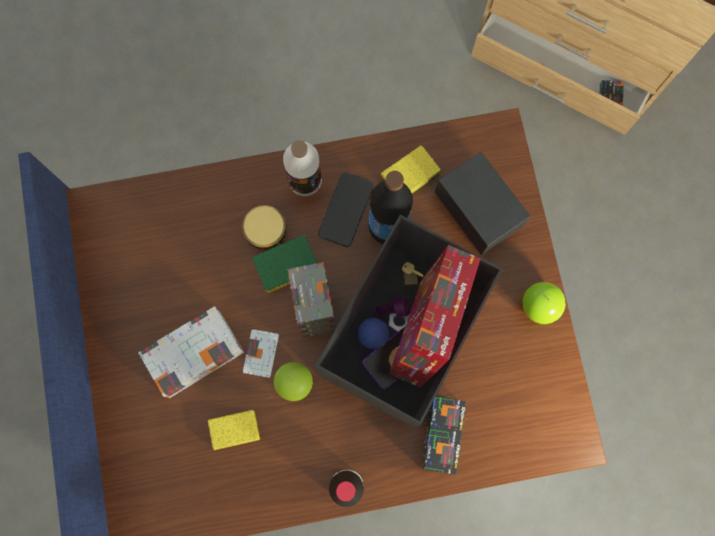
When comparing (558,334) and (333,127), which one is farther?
(333,127)

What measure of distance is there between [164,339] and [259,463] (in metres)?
0.294

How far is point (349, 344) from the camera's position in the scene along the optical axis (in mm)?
1615

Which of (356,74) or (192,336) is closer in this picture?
(192,336)

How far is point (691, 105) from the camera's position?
106.19 inches

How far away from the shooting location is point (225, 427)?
1.553m

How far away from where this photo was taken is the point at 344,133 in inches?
105.27

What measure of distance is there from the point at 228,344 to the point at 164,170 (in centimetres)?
123.7

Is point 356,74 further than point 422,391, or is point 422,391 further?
point 356,74

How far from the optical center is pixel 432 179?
1.683 metres

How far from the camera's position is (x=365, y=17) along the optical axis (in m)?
2.760

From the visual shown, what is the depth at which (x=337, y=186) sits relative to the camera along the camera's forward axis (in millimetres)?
1677

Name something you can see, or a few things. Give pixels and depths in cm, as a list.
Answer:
- bottle (302, 168): 154.0 cm

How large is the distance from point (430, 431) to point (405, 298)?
254mm

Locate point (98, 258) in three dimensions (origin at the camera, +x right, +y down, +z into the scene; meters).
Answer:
(-0.514, -0.019, 1.652)

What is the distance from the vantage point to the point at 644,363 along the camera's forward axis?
2521mm

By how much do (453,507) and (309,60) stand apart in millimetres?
1480

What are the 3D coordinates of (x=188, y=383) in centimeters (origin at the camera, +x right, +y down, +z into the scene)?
(-32.0, 21.8, 157.0)
